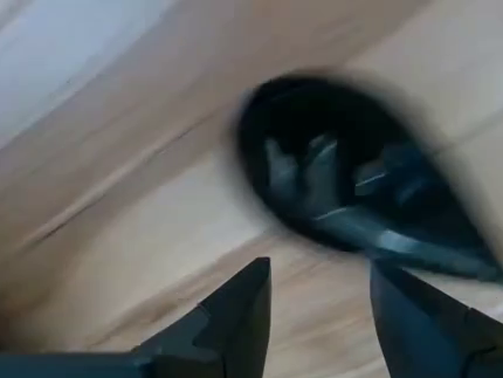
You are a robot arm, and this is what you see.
claw alignment to the glossy black teardrop plate at pixel (366, 187)	right: 13mm and up: 22mm
end effector to the glossy black teardrop plate at pixel (366, 187) axial	17mm
